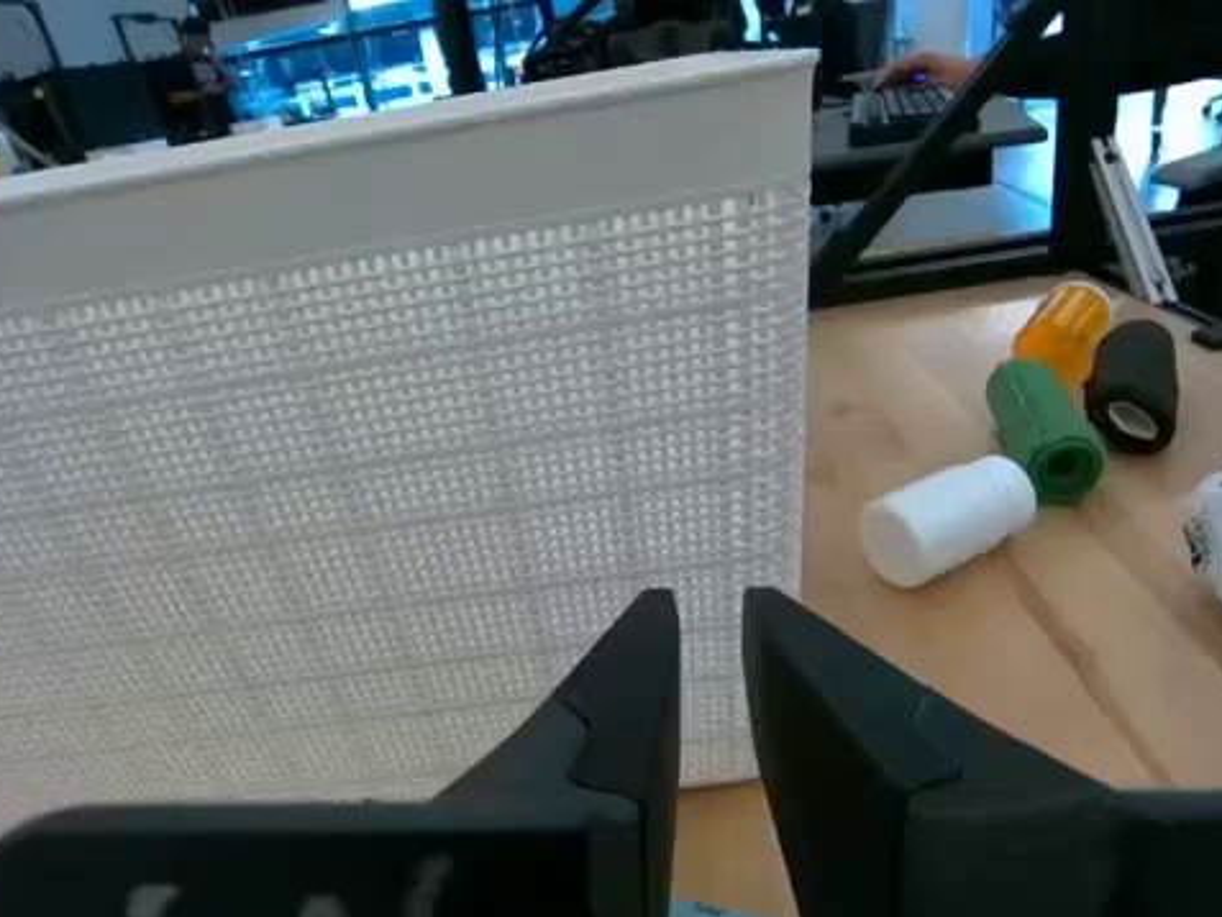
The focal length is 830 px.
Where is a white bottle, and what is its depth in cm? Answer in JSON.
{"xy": [933, 523], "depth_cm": 34.4}
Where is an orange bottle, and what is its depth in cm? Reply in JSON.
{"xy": [1064, 331], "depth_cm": 49.9}
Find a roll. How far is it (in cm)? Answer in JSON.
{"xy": [1046, 436], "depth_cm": 38.5}
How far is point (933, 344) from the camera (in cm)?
60.7
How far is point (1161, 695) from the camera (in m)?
0.280
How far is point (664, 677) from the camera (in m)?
0.080
